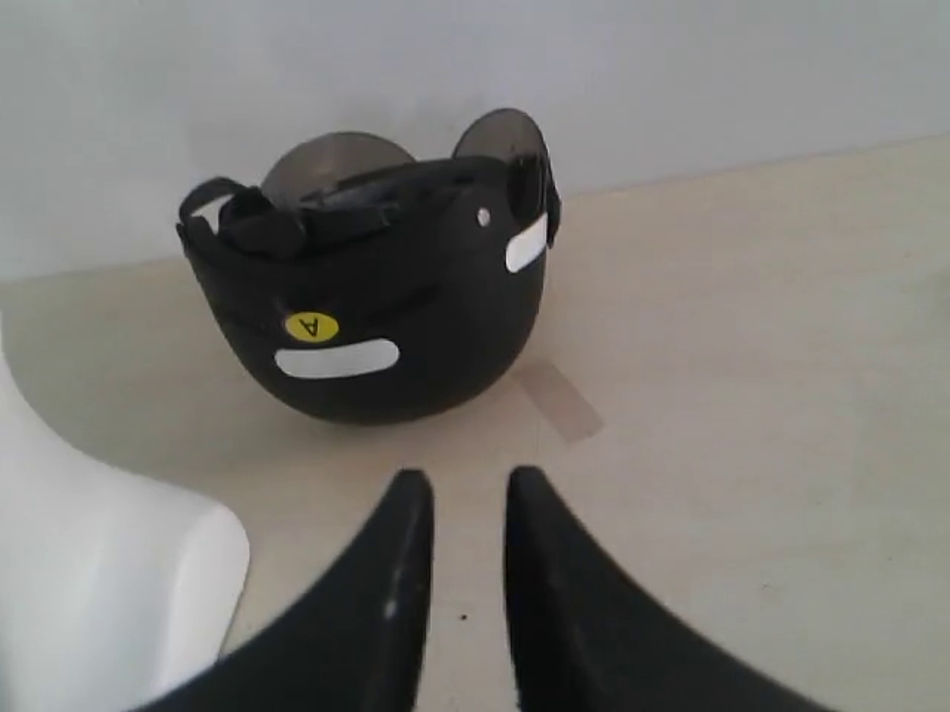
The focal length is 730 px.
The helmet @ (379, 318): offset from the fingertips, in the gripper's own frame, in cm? 4.3 cm left, 5.1 cm down, 23.9 cm forward
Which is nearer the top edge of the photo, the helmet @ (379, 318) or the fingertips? The helmet @ (379, 318)
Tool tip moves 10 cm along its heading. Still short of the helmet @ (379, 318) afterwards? Yes
